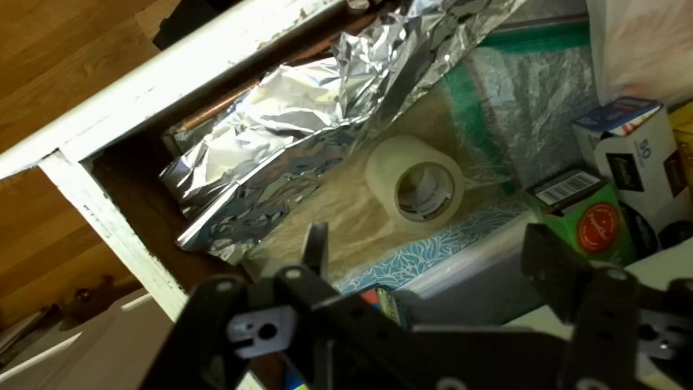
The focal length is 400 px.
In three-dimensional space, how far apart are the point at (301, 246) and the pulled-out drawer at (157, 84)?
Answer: The pulled-out drawer at (157, 84) lies at a distance from the point at (301, 246) of about 6.6 inches.
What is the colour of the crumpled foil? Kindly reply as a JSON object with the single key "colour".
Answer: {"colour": "silver"}
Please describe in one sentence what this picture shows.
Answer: The picture shows an open, white-edged drawer seen from above, holding crumpled foil, a roll of tape, plastic bags and several small boxes, with a dark gripper in the foreground.
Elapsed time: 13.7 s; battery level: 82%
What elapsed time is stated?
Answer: 13.7 s
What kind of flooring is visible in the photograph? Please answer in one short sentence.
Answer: The floor is made of brown wooden boards.
